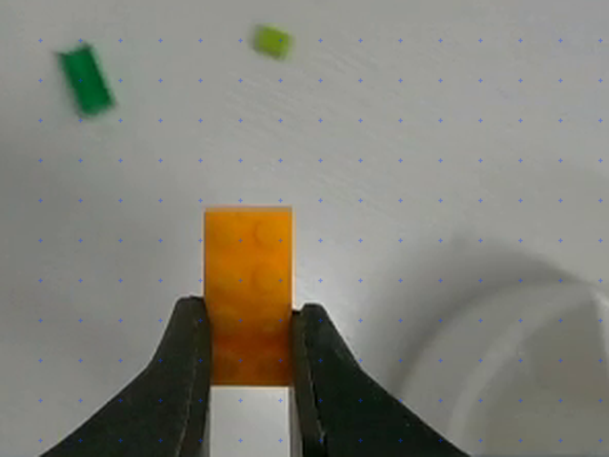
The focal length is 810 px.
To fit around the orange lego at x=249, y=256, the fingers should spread 1.5 centimetres.
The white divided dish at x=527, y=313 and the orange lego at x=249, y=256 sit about 18.2 centimetres from each other.
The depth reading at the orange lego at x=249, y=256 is 14.2 centimetres.
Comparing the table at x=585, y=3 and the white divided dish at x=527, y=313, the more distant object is the table.
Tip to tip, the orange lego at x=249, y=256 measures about 3.1 centimetres.
